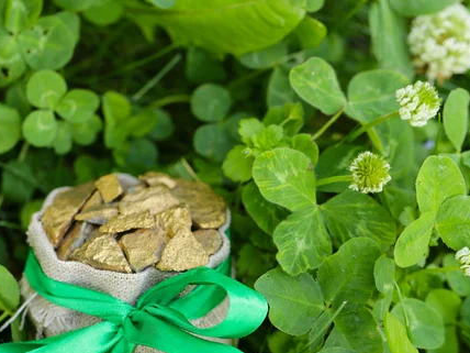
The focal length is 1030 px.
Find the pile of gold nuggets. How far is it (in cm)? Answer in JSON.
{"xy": [136, 223], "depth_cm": 38.3}
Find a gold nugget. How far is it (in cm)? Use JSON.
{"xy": [64, 211], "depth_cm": 39.5}
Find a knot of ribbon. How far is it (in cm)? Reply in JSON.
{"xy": [127, 333], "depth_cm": 37.9}
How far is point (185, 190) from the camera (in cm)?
41.4
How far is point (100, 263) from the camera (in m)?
0.377
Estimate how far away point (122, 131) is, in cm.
47.6
